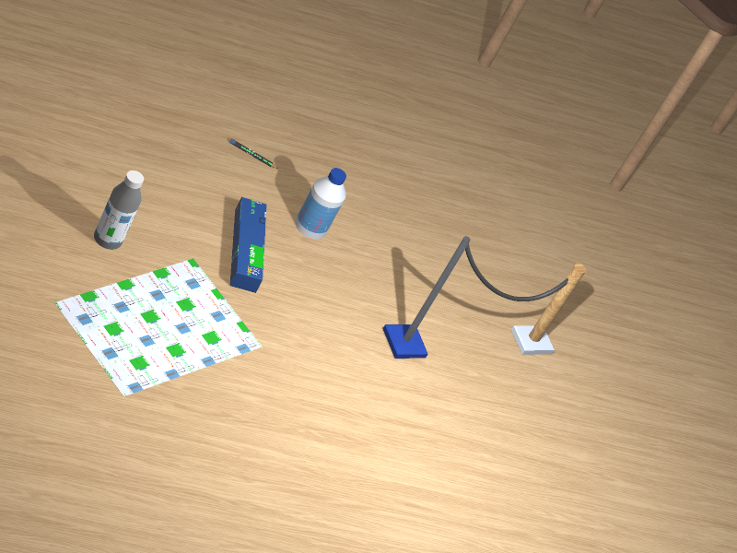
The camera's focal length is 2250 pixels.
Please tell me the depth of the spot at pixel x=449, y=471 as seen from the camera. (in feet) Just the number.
12.4

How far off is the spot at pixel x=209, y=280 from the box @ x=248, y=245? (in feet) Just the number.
0.3

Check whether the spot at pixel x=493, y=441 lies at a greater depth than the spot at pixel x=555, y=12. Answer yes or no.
no

